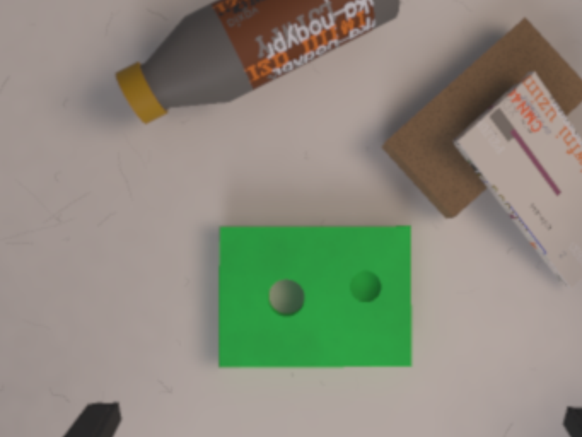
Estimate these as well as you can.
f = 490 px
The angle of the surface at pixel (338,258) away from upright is 90°.
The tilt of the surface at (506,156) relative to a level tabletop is 12°.
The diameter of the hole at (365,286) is 0.7 in.
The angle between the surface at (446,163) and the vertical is 90°.
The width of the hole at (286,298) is 0.8 in.
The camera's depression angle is 87°.
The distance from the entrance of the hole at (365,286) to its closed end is 0.2 in.
